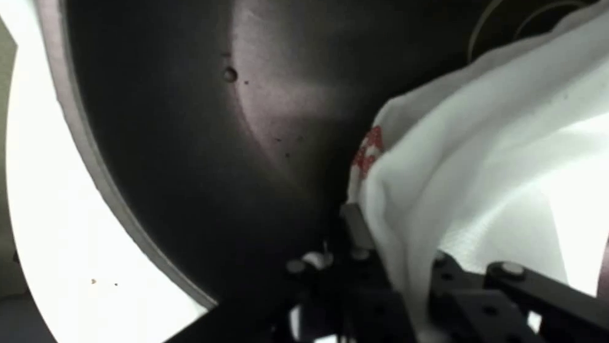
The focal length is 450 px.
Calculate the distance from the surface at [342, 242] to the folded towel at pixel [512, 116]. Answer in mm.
About 67 mm apart.
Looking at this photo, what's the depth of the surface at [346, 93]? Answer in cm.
The surface at [346, 93] sits about 18.2 cm away.
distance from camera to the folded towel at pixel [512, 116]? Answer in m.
Roughly 0.145 m.
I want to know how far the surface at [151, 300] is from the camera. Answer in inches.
11.4 in.
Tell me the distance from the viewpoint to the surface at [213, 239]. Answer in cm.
Roughly 19.0 cm from the viewpoint.
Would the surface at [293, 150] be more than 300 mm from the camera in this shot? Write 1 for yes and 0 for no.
0
